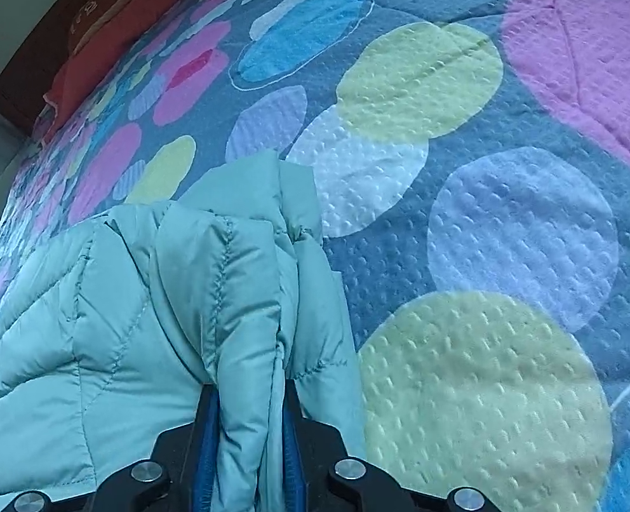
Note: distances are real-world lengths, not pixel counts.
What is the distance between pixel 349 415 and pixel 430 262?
6.5 cm

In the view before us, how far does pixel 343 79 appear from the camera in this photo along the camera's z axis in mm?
232

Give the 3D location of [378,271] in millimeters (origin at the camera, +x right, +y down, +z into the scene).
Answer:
(26, 6, 156)

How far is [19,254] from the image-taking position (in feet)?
1.82

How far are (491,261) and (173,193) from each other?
0.24 m

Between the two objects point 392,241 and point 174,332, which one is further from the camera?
point 392,241

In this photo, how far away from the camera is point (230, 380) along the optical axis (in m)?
0.11

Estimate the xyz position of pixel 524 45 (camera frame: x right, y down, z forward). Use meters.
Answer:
(0.115, -0.113, 0.163)

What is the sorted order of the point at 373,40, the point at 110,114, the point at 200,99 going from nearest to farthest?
1. the point at 373,40
2. the point at 200,99
3. the point at 110,114

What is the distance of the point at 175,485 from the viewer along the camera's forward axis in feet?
0.22

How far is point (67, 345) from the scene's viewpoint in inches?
4.80

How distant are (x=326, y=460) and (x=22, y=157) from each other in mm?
1850

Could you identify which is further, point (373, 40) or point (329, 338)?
point (373, 40)

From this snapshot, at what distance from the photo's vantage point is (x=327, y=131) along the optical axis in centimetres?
21.7

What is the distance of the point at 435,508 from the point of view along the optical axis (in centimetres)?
6.7

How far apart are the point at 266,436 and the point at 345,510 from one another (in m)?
0.04

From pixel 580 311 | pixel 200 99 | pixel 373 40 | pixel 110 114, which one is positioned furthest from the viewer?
pixel 110 114

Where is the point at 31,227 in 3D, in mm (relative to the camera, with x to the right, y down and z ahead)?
(-522, -69, 588)

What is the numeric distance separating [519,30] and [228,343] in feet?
0.71

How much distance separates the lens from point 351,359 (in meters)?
0.13

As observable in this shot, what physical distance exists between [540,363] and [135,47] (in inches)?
46.55

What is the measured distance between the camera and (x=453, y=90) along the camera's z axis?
177mm
